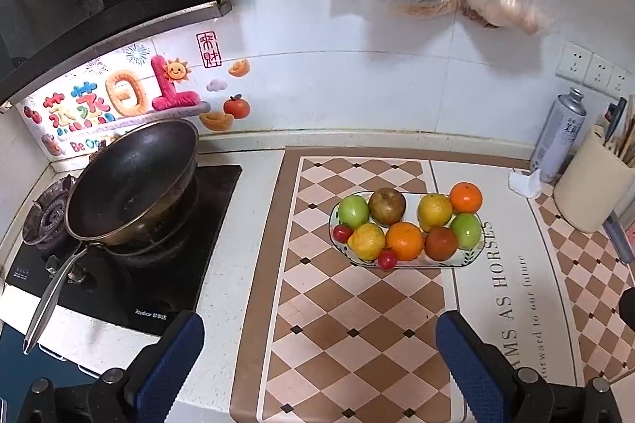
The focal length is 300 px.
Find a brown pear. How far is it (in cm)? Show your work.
Pixel: (387, 206)
Opposite edges: (369, 198), (403, 213)
Size in the image = √((403 - 369)² + (213 - 198)²) = 37 px
True size ≈ 6.3 cm
Depth = focal length × true size / size in the image = 300 × 6.3 / 37 = 51.1 cm
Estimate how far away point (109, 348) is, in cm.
41.1
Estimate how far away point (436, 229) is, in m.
0.45
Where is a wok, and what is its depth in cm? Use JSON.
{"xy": [132, 184], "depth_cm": 55.7}
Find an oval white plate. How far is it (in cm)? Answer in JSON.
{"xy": [471, 256], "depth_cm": 45.4}
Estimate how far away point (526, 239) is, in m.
0.49
